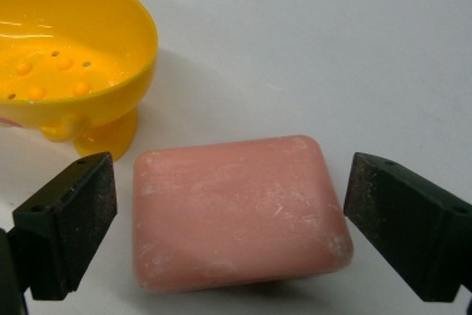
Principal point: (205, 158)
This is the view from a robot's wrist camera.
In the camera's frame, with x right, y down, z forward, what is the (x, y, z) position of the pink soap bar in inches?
(0.5, 0.8, 3.9)
